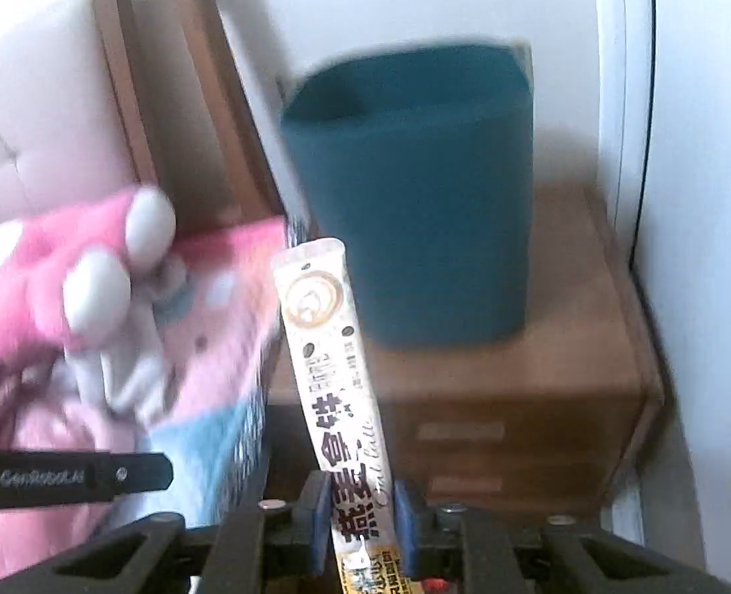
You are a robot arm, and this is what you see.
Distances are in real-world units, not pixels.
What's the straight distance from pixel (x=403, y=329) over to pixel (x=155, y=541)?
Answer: around 47.3 cm
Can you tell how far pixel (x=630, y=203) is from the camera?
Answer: around 69.3 cm
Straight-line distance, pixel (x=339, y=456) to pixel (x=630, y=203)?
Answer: around 72.9 cm
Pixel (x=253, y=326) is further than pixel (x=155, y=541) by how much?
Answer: around 57.3 cm
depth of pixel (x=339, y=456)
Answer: around 13.0 cm
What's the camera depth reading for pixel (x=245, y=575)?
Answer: around 6.5 cm
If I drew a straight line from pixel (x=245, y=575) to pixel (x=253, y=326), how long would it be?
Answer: around 59.6 cm
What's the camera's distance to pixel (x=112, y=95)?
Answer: around 61.0 cm
